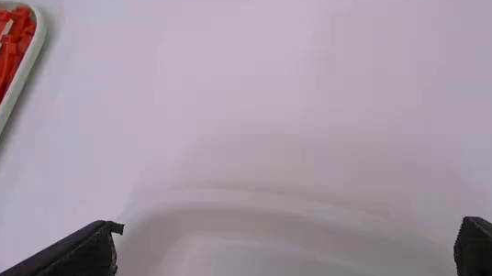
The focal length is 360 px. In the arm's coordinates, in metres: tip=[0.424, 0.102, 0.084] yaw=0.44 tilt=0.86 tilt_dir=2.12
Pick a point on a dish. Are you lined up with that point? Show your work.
Dish: at (294, 260)
Spot straight below the gripper: (314, 252)
Offset right in the image ≈ -0.012 m
Offset up in the image ≈ -0.004 m
Image right, in the arm's axes = (cos(yaw), sin(yaw)) = (cos(0.44), sin(0.44)) = (0.905, 0.426)
Image up, in the arm's axes = (-sin(yaw), cos(yaw)) = (-0.426, 0.905)
Move = offset right × image right + offset up × image up = -0.012 × (0.905, 0.426) + (-0.004) × (-0.426, 0.905) = (-0.009, -0.009) m
Target = tip + move = (0.424, 0.102) + (-0.009, -0.009) = (0.415, 0.093) m
Length of the move = √((-0.009)² + (-0.009)²) = 0.013 m
Lined up (within 0.02 m)? 0.013 < 0.02, so yes
